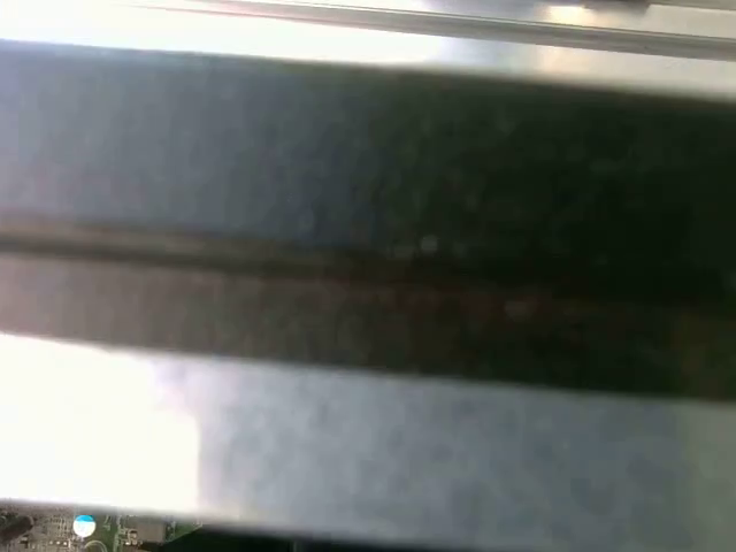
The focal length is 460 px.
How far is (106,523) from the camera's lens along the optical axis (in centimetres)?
16.2

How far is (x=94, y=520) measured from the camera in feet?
0.53

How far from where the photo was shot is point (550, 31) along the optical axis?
196 millimetres

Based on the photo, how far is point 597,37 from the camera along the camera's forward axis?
196mm

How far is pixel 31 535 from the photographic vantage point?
164mm

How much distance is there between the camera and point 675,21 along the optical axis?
195mm

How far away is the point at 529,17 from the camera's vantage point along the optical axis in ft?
0.64

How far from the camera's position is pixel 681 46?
0.20 m
